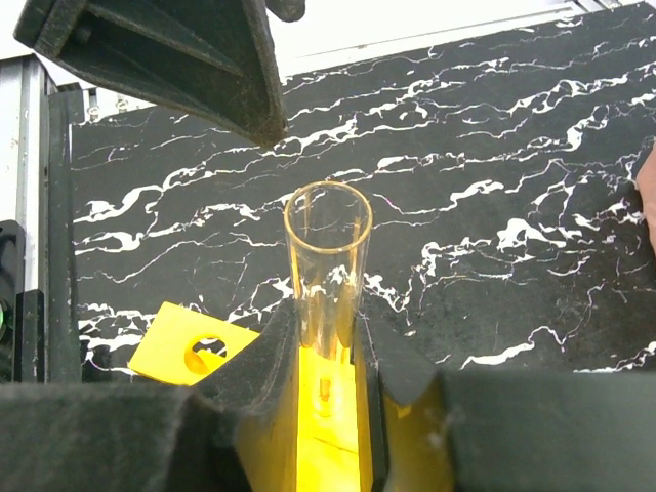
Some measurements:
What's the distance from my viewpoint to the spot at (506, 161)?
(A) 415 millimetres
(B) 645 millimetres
(A) 415 millimetres
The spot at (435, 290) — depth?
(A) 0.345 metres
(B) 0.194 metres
(A) 0.345 metres
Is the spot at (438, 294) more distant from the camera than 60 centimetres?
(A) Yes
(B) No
(B) No
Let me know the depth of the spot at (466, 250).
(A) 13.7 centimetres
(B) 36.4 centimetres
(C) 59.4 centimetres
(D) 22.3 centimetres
(B) 36.4 centimetres
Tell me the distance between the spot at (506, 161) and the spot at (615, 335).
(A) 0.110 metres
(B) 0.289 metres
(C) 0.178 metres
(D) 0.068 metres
(C) 0.178 metres
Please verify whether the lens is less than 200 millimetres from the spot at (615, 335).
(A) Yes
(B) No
(B) No
